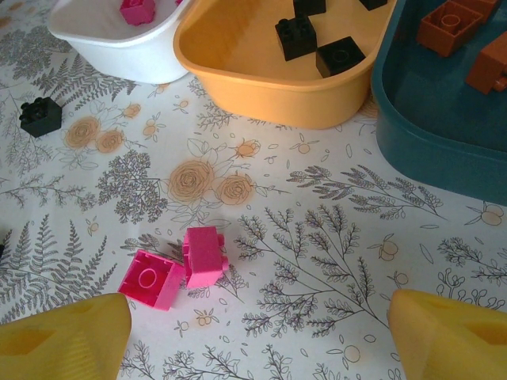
Suppose someone rolled the brown lego at x=486, y=77 directly at the pink lego at x=152, y=280. Would it head toward the right or left of the photo?
Answer: left
Which way should I push the brown lego at x=486, y=77 to get it farther from the pink lego at x=152, y=280: right or left, from the camera's view?
Answer: right
After a top-bottom mirror of this image, would the part of the teal tray at x=439, y=112 sit in the left or right half?
Answer: right
